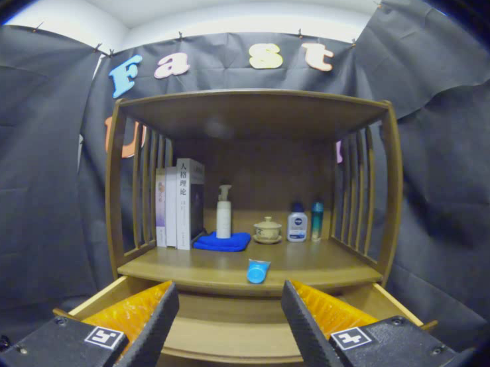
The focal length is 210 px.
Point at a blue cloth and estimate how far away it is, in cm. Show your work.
Position in the image: (233, 244)
Edges: (194, 241), (249, 242)
Apparent size = √((249 − 194)² + (242 − 241)²) = 55 px
Real size ≈ 15.2 cm
Depth = focal length × real size / apparent size = 210 × 15.2 / 55 = 58.0 cm
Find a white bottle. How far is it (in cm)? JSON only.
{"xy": [298, 219], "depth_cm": 64.0}
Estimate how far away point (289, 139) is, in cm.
64.7
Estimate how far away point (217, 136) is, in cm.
63.3
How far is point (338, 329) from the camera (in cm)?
7.5
